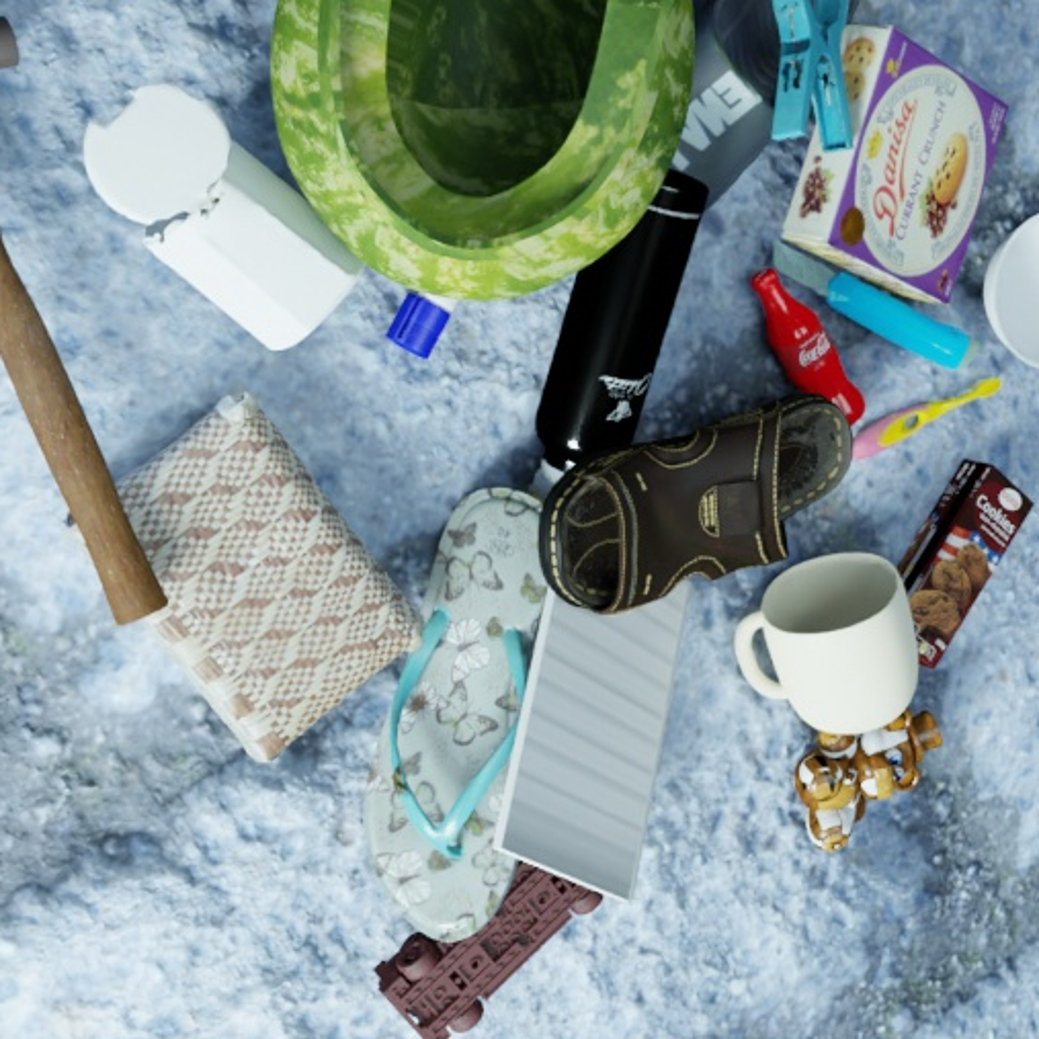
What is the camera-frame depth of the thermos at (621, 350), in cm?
112.4
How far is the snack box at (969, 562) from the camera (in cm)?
132.7
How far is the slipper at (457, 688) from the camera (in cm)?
110.4
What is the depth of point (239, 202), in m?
0.953
